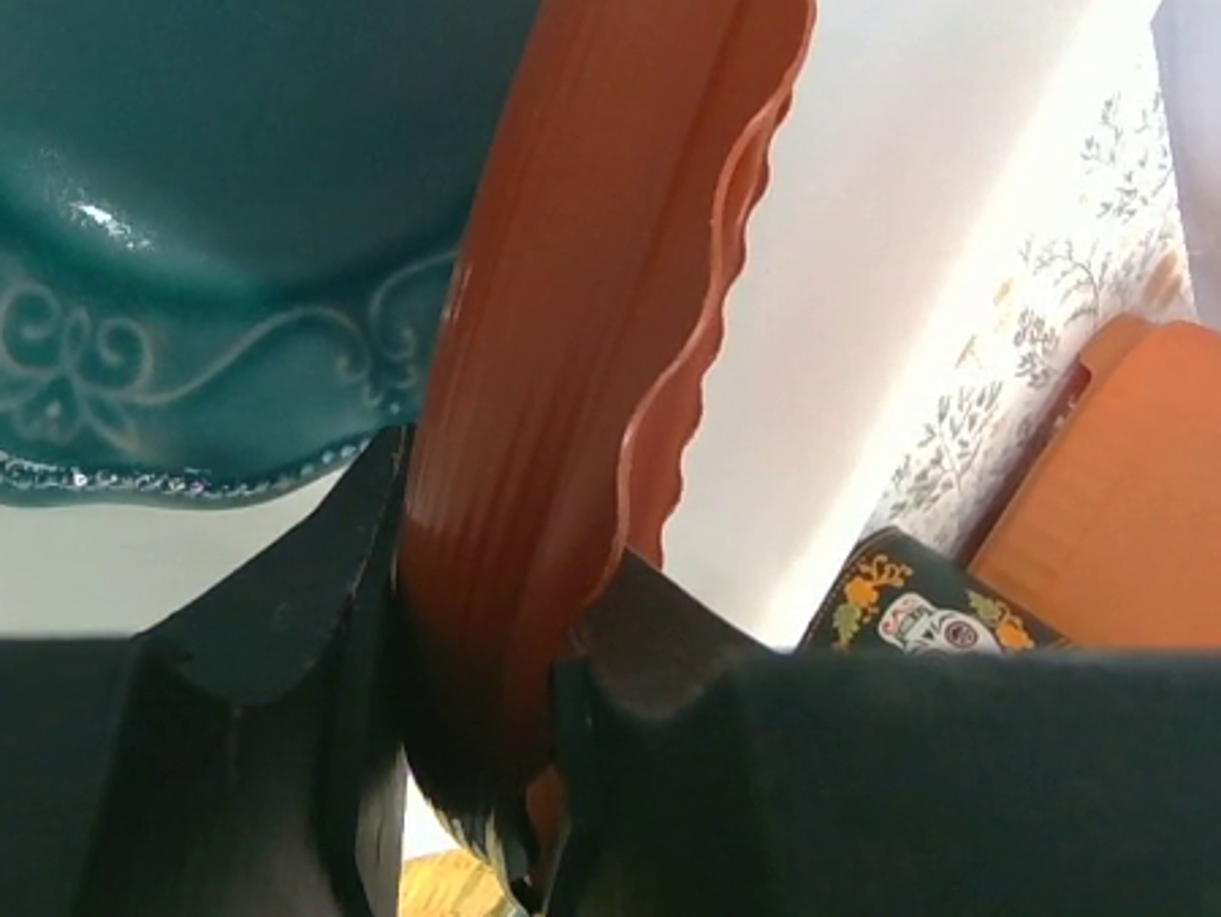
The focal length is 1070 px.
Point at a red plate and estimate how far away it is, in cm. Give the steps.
Pixel: (633, 183)
Endpoints: (495, 146), (743, 224)
Size in the image = sqrt((743 - 495)^2 + (224 - 146)^2) = 260 px
Real size ≈ 1.8 cm
Depth = focal length * real size / size in the image = 1070 * 1.8 / 260 = 7.4 cm
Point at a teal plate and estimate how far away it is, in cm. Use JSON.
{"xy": [142, 20], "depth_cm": 15.8}
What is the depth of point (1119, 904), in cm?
2.9
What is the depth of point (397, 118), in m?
0.193
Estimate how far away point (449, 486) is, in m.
0.079
